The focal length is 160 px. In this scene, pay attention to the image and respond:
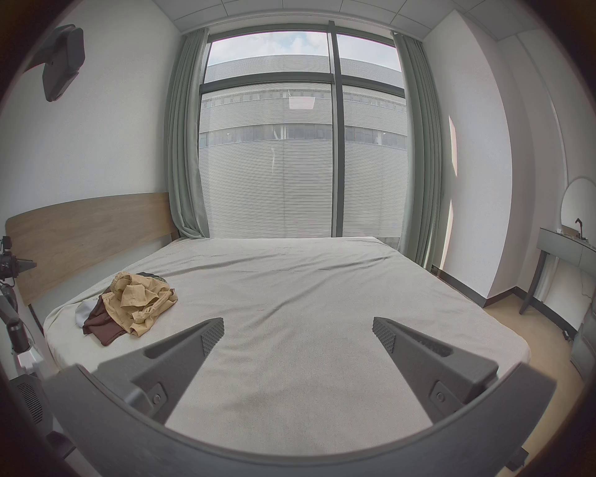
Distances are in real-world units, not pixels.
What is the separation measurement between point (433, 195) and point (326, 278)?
1479 millimetres

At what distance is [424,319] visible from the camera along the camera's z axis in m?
0.425

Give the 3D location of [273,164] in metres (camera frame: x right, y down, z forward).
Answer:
(-0.235, -0.718, 1.463)

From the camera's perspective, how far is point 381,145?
52.27 inches

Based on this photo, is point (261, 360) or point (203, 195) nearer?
point (261, 360)

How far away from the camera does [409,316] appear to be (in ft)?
1.479

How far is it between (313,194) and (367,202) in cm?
53.5

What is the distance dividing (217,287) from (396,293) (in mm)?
784

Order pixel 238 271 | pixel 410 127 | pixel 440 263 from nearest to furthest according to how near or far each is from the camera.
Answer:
1. pixel 238 271
2. pixel 410 127
3. pixel 440 263

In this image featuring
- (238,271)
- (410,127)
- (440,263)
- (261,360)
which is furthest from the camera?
(440,263)

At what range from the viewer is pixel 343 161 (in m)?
1.342

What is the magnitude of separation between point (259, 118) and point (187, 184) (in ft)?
3.083

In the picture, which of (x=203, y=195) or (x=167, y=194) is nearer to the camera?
(x=167, y=194)

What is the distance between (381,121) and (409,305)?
5.464 feet

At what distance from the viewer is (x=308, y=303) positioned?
57.4 cm

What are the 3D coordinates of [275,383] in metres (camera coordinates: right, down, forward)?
(-0.050, 0.323, 0.282)

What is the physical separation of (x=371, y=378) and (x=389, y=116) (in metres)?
2.006

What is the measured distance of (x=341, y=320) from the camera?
1.558 ft

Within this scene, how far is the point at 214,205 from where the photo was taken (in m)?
1.526

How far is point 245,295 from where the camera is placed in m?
0.618

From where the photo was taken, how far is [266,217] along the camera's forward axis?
157.7 centimetres

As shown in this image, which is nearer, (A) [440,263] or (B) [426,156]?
(B) [426,156]

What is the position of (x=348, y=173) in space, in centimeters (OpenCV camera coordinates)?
(46.8, -60.5, 139.3)
